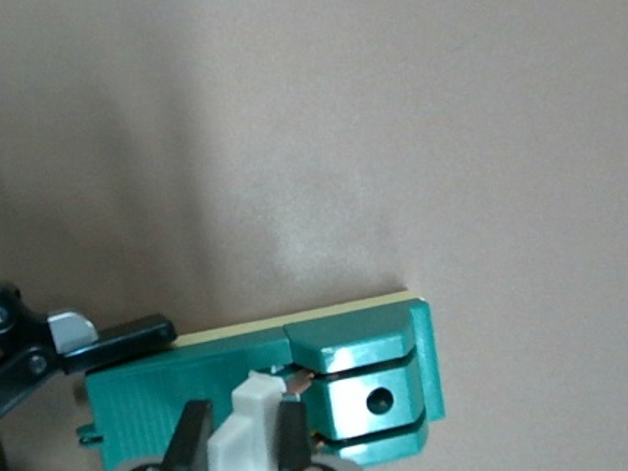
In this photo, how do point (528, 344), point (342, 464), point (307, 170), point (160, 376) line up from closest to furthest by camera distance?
point (342, 464), point (160, 376), point (307, 170), point (528, 344)

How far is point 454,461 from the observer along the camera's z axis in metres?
0.232

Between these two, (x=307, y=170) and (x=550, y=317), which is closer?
(x=307, y=170)

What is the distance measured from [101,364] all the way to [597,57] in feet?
0.725

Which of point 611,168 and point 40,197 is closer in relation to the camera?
point 40,197

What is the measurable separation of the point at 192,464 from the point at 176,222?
0.328 feet

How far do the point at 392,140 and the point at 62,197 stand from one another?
0.124 m

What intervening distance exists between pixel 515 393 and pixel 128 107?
189 millimetres

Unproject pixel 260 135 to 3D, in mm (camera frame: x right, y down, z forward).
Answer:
(-20, -37, 210)

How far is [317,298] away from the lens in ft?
0.713

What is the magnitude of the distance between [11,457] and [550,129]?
0.788 feet

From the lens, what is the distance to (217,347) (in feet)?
0.615

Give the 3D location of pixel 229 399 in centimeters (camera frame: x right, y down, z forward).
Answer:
(-2.7, 5.3, 18.1)

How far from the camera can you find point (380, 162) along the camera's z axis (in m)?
0.219

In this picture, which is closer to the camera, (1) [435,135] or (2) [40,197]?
(2) [40,197]

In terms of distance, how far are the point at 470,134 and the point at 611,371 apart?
11.7cm

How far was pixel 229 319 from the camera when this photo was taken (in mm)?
212

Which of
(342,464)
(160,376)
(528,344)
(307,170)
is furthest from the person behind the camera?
(528,344)

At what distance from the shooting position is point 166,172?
0.204 metres

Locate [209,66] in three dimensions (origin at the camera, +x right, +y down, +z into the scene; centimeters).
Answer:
(-3.8, -6.1, 20.5)

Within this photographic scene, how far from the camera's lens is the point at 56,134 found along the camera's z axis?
0.196 m

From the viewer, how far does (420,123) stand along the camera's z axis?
221 mm

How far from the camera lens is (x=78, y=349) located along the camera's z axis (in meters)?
0.174
